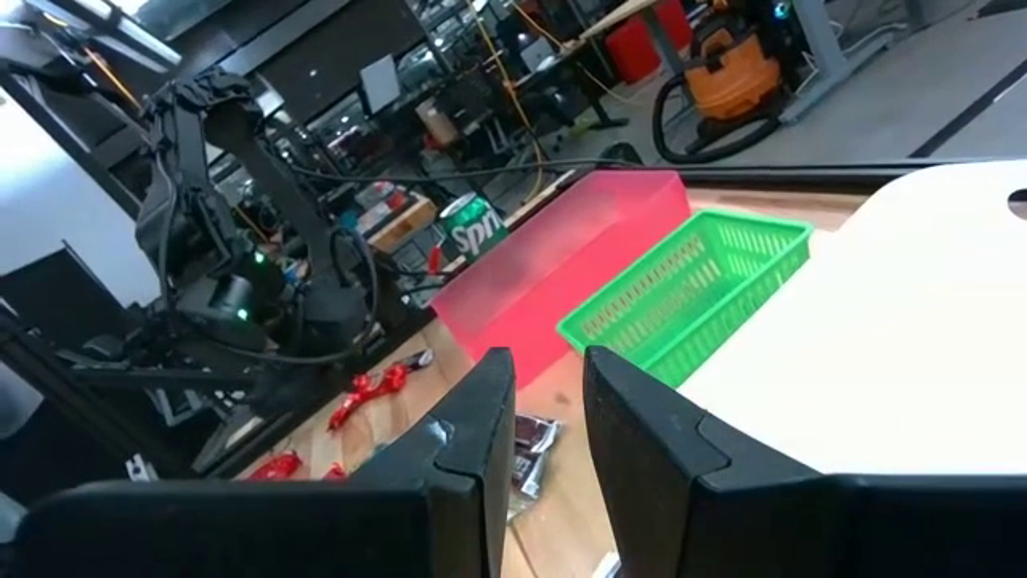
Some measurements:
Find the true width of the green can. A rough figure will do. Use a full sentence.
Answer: The real width of the green can is roughly 6 cm.
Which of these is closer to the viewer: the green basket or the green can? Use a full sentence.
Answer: Of the green can and the green basket, the one nearer the lens is the green basket.
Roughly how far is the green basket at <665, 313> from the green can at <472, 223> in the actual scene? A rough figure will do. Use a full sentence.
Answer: Measured point to point, the green basket at <665, 313> and the green can at <472, 223> are 30 cm apart.
